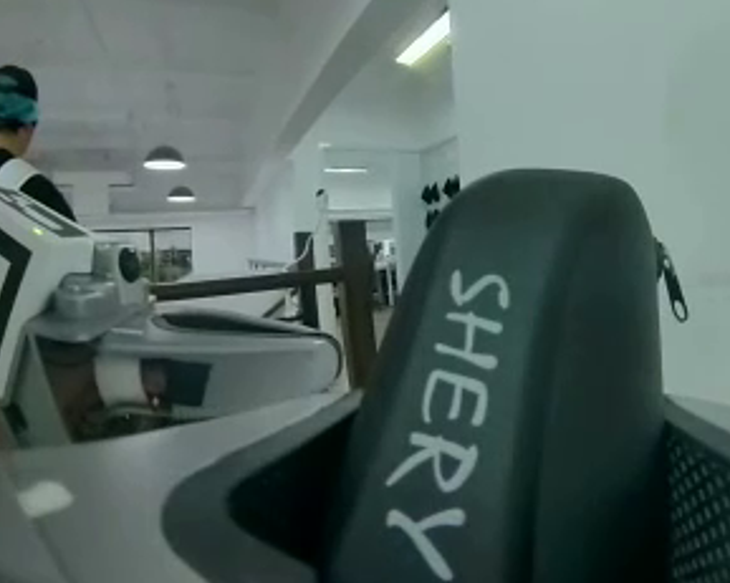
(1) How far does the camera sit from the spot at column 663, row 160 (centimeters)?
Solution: around 43.3 centimeters
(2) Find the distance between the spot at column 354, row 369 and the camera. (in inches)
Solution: around 86.3 inches
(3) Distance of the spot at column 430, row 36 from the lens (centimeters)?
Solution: around 268.7 centimeters
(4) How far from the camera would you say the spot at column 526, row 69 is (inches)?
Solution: around 26.3 inches
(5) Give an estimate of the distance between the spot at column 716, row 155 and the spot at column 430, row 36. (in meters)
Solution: around 3.009 meters
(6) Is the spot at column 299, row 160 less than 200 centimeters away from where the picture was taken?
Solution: no
